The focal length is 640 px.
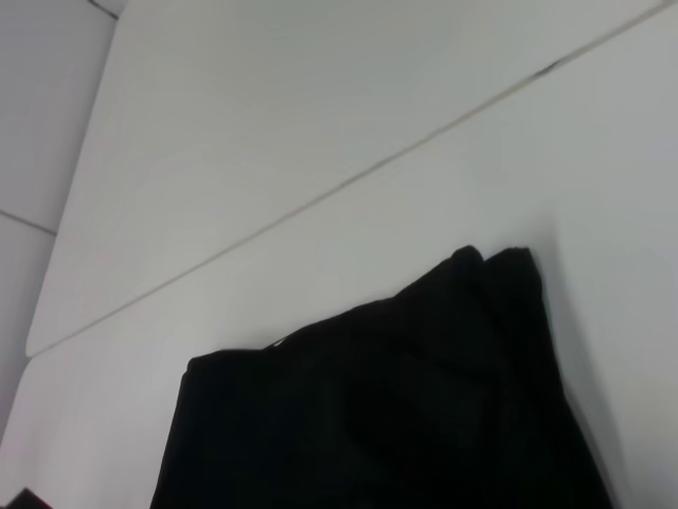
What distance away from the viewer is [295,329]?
392mm

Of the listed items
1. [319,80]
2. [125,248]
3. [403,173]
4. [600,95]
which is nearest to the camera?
[600,95]

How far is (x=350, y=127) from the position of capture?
0.430m

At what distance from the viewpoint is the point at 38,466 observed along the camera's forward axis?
1.987 ft

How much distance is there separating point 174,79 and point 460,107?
0.468 meters

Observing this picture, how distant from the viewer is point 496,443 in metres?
0.245

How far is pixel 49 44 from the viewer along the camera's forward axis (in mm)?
924

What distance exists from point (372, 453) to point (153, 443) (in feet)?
0.812

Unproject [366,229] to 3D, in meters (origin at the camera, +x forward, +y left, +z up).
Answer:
(0.378, -0.012, 0.016)

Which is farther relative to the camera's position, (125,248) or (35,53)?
(35,53)

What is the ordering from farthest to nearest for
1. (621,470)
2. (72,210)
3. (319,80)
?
1. (72,210)
2. (319,80)
3. (621,470)

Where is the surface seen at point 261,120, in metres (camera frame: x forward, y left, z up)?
(0.531, 0.070, 0.112)

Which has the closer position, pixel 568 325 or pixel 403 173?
pixel 568 325

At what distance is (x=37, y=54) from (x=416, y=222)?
2.543ft

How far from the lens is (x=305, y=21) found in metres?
0.536

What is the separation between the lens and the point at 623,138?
0.273m

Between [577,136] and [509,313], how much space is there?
0.090 m

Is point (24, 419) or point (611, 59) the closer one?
point (611, 59)

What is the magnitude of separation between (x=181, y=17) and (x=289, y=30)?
0.293m

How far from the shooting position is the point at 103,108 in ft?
2.962

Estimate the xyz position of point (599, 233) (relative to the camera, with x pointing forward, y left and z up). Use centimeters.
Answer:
(26.5, -10.4, 0.9)

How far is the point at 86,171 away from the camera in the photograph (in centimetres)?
85.5

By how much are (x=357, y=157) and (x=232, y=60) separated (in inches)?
10.66
